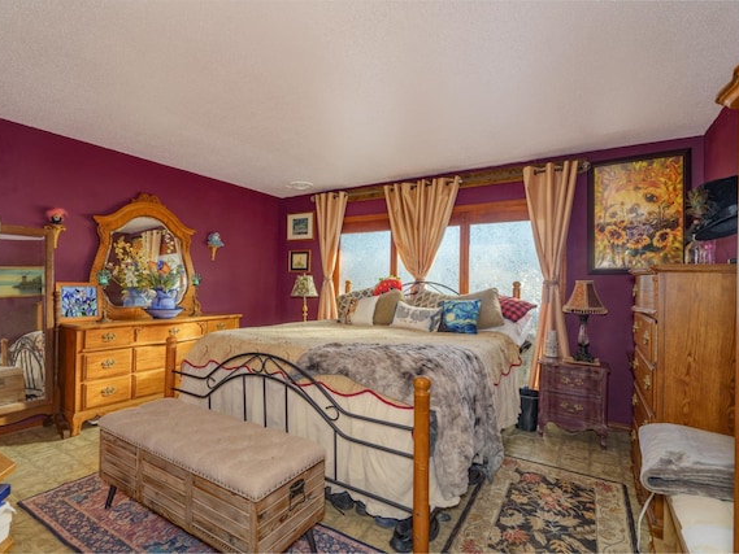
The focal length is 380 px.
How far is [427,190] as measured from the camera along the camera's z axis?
457 cm

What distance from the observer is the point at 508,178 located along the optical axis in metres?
4.15

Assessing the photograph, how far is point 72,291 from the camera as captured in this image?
3446 millimetres

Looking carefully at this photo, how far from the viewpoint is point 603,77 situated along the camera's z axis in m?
2.40

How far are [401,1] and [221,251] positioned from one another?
3933 millimetres

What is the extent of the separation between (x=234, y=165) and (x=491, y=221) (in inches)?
116

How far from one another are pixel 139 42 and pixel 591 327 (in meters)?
4.19

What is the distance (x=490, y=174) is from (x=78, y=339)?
13.9ft

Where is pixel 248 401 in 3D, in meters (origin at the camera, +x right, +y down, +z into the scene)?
(-0.80, 0.82, 2.50)

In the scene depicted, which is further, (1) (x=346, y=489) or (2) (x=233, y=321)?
(2) (x=233, y=321)

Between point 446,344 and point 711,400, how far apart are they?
1349 mm

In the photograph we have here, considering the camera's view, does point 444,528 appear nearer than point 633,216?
Yes

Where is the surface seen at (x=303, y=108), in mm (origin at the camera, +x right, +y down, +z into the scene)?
(-493, -1247, 2812)

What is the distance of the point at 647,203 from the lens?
3.57 metres

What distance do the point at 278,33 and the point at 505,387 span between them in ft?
9.33

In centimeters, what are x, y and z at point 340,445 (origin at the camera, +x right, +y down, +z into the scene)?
(-16, 93, 210)

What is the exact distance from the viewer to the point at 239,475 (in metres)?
1.51

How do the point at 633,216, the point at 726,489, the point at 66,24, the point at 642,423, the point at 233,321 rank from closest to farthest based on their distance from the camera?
the point at 726,489 → the point at 66,24 → the point at 642,423 → the point at 633,216 → the point at 233,321

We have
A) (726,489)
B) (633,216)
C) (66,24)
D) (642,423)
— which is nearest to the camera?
(726,489)

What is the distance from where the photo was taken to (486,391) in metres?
2.43

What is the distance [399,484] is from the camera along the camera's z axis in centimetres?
189

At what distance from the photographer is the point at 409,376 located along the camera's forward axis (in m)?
1.95
